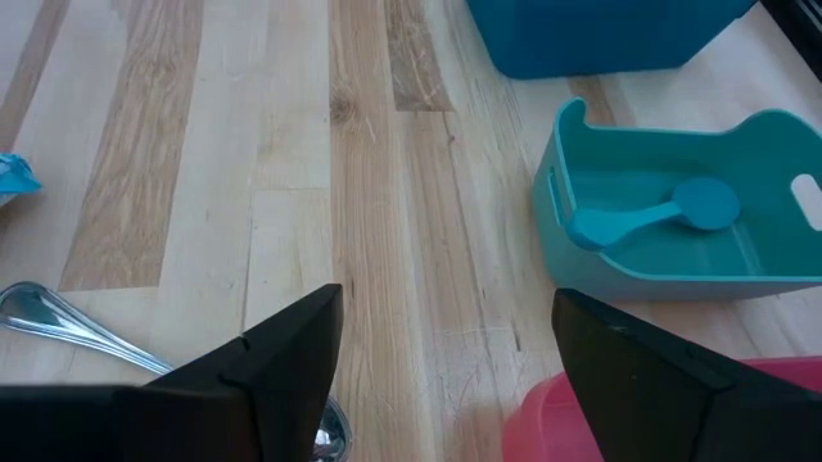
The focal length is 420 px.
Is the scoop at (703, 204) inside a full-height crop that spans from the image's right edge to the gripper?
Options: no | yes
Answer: yes
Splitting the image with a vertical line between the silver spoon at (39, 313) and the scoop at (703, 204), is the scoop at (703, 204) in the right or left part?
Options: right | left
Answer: right
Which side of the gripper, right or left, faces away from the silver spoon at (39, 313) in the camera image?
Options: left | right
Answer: right
